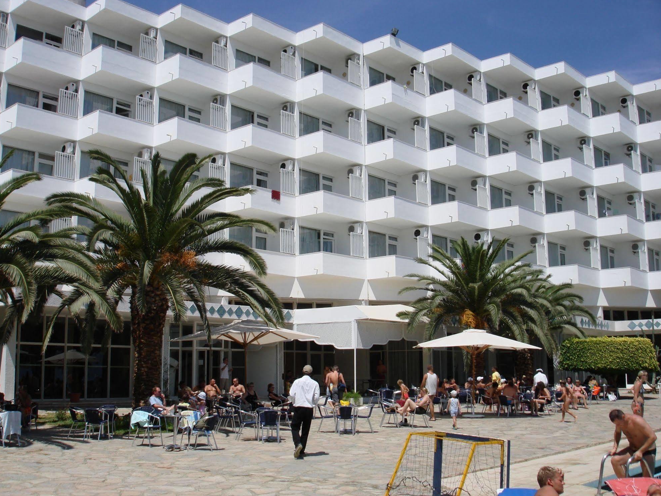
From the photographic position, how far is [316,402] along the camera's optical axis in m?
13.6

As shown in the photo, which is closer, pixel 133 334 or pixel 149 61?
pixel 133 334

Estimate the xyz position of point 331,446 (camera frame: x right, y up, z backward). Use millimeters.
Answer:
(11, -4279, -15449)

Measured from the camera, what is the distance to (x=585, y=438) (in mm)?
17084

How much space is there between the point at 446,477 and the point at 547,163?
1302 inches

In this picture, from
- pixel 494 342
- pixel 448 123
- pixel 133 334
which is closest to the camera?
pixel 133 334

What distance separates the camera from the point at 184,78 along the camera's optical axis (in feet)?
101

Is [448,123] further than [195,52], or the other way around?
[448,123]

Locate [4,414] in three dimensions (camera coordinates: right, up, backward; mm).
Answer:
(-6644, -3385, -14549)

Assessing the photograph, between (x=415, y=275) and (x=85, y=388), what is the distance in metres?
14.3

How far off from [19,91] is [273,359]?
592 inches

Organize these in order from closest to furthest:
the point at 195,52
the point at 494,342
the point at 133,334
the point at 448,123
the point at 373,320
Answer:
the point at 133,334
the point at 494,342
the point at 373,320
the point at 195,52
the point at 448,123

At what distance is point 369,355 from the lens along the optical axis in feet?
122

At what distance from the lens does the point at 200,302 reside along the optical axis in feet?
66.6

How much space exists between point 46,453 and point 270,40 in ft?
81.6

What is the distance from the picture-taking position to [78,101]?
29180mm

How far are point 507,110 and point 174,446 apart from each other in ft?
102

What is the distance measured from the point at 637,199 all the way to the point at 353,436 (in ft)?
110

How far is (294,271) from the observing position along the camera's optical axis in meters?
32.7

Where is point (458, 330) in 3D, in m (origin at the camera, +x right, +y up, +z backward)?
(5.95, -3.80, -33.10)

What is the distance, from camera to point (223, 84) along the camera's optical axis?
107 feet

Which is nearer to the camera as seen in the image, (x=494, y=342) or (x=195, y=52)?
(x=494, y=342)

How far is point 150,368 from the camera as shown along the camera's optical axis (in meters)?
18.6
